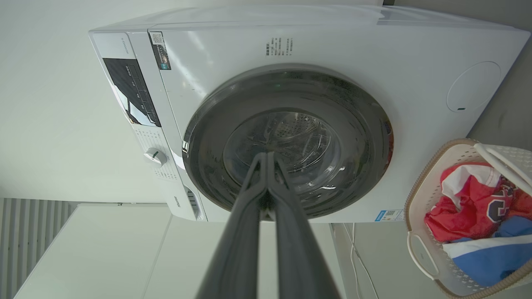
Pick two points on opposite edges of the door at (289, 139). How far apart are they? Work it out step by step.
Actual size ≈ 44.0 cm
Endpoints: (186, 130), (393, 149)
Apparent size = √((393 - 186)² + (149 - 130)²) = 208 px
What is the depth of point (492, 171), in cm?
38.5
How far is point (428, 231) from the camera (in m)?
0.51
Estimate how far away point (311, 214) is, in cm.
61.4
